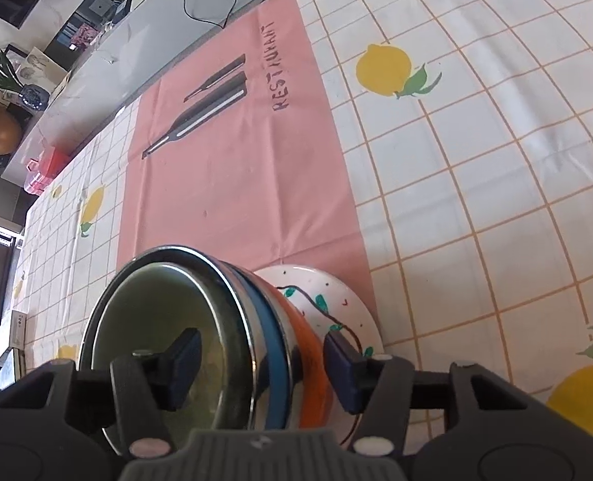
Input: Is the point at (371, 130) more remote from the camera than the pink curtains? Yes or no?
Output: not in view
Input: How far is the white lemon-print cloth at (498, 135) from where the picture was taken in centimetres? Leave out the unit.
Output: 21.2
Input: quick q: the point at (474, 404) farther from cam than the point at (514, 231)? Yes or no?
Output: no
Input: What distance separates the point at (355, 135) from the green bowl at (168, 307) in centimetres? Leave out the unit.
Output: 19.0
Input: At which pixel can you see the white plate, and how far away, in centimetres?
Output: (340, 302), 21.4 cm
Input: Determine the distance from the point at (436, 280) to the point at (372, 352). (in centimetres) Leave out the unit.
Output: 5.6
